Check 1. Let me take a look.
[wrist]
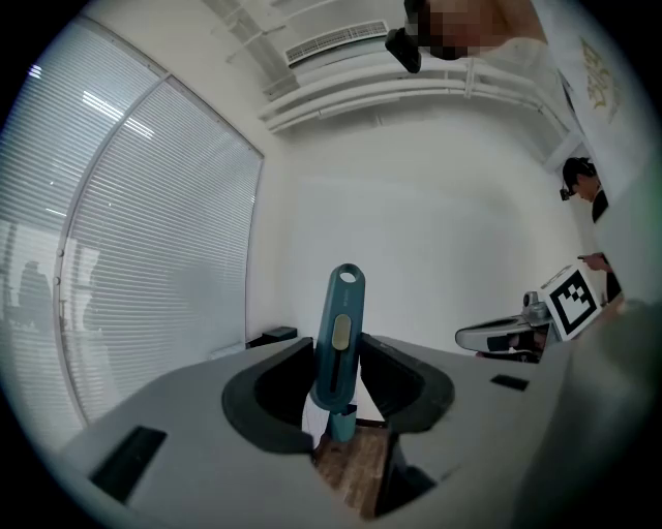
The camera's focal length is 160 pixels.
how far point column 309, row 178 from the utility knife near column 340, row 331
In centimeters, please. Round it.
It comes to 152 centimetres.
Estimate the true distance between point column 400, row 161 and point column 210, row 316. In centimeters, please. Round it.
roughly 175 centimetres
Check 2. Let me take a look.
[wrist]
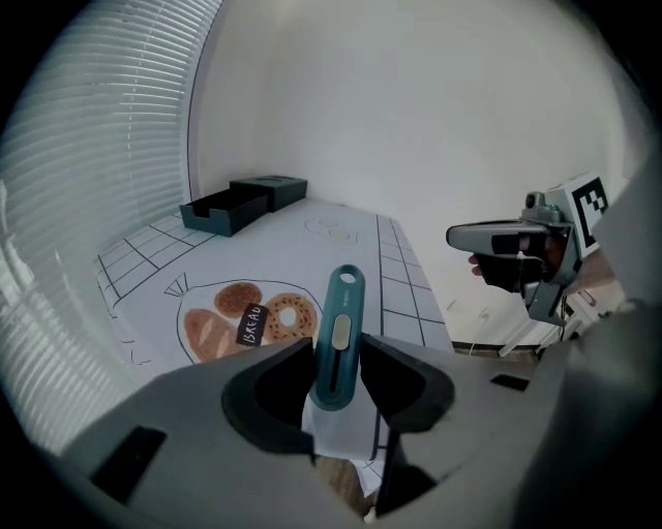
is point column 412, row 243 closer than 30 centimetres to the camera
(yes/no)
No
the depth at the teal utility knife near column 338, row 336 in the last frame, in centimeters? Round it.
About 9 centimetres from the camera.
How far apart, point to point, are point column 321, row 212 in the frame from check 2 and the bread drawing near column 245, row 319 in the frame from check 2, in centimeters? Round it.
Just about 37 centimetres.
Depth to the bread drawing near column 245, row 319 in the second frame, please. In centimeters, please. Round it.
Somewhere near 13 centimetres.
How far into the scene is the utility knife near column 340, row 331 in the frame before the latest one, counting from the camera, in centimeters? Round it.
The utility knife near column 340, row 331 in the frame before the latest one sits about 10 centimetres away.
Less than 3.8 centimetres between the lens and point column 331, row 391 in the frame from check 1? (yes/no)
No
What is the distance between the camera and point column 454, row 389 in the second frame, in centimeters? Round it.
Roughly 4 centimetres from the viewpoint.
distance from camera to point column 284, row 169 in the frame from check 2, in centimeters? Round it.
I'd say 52 centimetres.
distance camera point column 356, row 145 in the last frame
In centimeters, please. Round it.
44 centimetres, roughly.
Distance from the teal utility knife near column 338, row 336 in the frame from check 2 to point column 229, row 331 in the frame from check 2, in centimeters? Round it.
Best guess: 10 centimetres.
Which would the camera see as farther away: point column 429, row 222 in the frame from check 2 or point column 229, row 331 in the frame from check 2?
That would be point column 429, row 222 in the frame from check 2.
